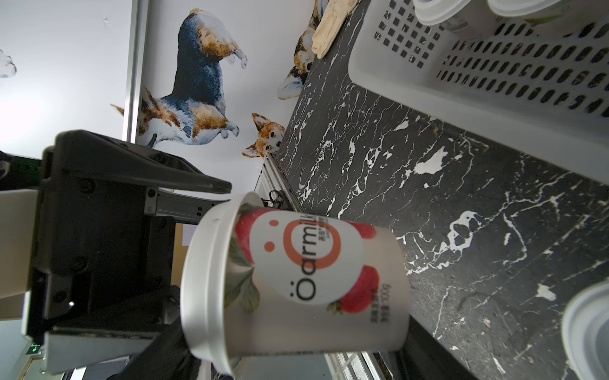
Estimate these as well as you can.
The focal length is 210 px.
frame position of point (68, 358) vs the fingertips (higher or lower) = lower
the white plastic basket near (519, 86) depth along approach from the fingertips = 162 mm
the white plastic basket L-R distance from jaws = right: 211 mm
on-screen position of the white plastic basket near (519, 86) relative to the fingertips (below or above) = above
